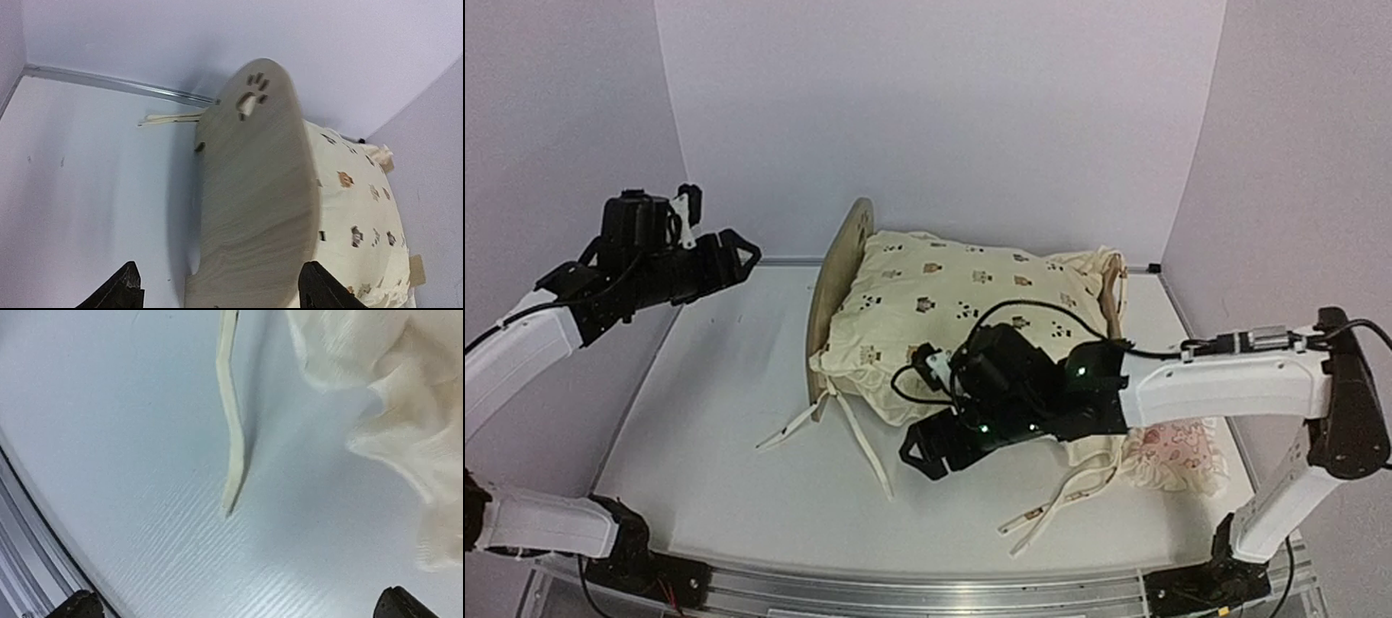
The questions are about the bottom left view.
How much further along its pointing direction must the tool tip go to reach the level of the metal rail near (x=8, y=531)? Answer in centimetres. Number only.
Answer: 15.9
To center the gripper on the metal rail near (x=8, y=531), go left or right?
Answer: left
